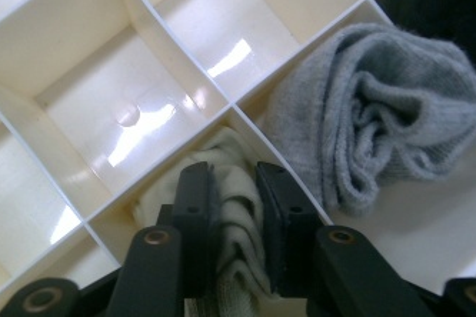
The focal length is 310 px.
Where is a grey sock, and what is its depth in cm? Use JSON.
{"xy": [382, 106], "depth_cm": 8.2}
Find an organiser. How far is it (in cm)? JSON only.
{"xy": [65, 92], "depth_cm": 13.8}
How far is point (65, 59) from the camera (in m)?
0.128
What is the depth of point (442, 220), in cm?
8.6
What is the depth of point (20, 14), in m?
0.094
